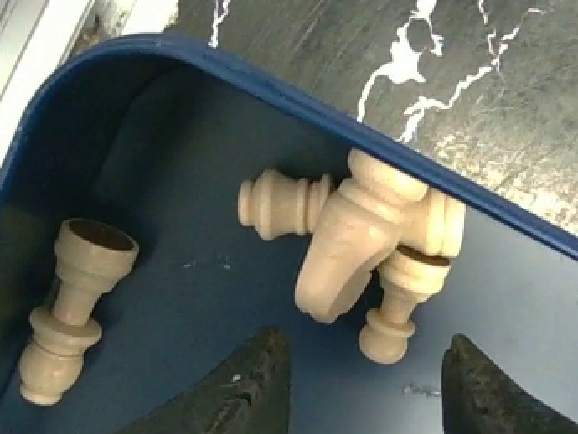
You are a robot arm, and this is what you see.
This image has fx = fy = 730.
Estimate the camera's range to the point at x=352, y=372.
approx. 172 millimeters
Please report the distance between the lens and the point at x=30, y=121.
approx. 114 millimeters
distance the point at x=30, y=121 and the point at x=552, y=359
approx. 125 millimeters
